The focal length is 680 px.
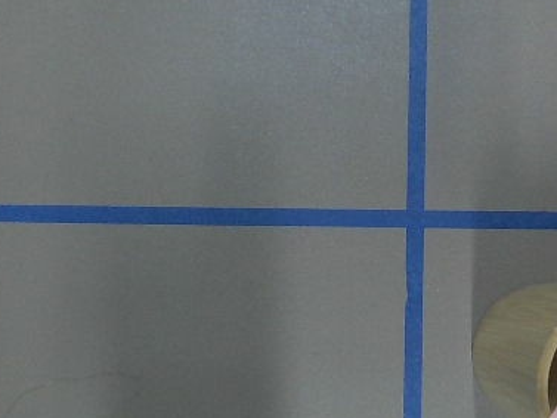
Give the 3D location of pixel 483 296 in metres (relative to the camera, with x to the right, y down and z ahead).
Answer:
(0.112, 0.047, 0.364)

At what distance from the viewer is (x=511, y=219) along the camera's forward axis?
36.7cm

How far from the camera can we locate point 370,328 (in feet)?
1.206

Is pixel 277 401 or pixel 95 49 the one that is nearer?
pixel 277 401

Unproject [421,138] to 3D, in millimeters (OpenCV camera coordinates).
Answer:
(80, -39, 378)

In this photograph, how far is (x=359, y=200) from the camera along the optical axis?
37.7 centimetres

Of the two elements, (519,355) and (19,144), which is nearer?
(519,355)

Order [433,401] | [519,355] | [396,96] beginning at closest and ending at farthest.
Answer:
1. [519,355]
2. [433,401]
3. [396,96]

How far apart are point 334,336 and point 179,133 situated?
142mm

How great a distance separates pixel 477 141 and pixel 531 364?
0.525 ft

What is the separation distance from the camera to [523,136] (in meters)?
0.372

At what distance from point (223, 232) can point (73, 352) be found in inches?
4.17

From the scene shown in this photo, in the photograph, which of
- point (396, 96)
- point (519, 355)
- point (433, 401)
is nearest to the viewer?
point (519, 355)

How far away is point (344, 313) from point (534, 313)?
0.118m

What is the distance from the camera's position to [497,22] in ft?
1.252

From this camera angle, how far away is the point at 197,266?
0.382 m

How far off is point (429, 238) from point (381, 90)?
0.087 m

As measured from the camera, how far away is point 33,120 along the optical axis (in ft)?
1.317

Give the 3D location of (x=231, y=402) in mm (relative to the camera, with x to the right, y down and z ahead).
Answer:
(-26, 106, 370)

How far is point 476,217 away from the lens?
36.9 centimetres

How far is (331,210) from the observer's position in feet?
1.240

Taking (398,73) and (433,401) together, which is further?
(398,73)

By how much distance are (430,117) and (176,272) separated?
0.542ft
